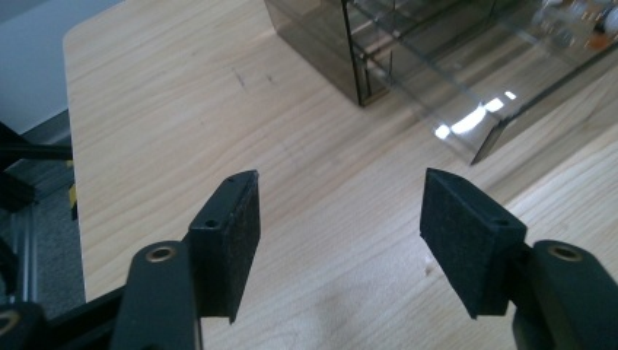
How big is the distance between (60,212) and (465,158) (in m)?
1.27

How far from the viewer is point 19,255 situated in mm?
942

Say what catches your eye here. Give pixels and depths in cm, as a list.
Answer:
- box (350, 44): 17.0 cm

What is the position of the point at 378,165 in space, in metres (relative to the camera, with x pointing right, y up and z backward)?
(0.040, 0.006, -0.183)

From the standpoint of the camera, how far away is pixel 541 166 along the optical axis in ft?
0.52

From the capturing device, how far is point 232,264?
0.07m

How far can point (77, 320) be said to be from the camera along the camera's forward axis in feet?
0.18

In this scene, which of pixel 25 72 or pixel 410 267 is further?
pixel 25 72

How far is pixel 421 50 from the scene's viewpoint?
7.92 inches

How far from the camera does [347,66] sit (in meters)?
0.19

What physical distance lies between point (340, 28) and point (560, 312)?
0.16 m

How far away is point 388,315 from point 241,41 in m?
0.26

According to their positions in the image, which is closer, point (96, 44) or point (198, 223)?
point (198, 223)

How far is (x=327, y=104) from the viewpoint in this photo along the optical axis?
219 mm

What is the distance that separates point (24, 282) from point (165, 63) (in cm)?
97.2

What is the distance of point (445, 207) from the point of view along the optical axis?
9.0cm

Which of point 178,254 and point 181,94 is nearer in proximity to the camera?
point 178,254

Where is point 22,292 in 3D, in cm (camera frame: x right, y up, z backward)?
(-79.1, -32.3, -86.8)
